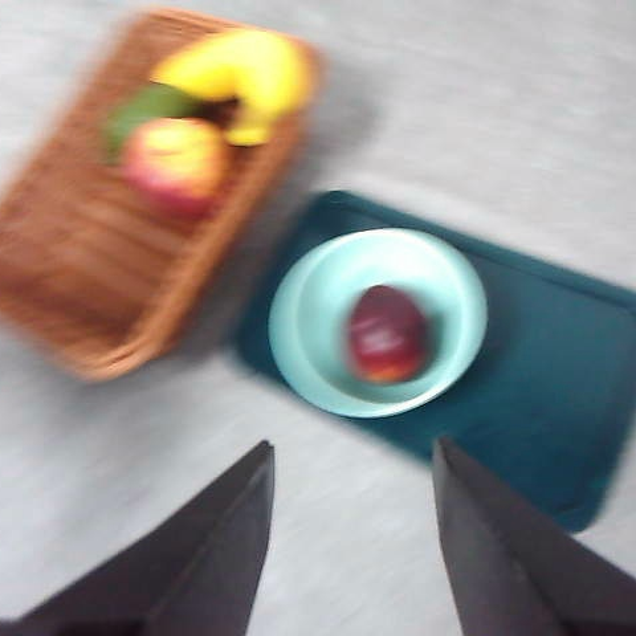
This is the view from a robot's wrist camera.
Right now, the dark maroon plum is 9 inches from the gripper tips.
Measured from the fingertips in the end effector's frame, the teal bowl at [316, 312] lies 1 inch left, 3 inches down and 10 inches forward.
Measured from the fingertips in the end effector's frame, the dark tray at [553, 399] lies 5 inches right, 4 inches down and 9 inches forward.
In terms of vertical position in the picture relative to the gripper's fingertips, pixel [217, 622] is further down.
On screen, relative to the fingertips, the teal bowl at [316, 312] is higher.
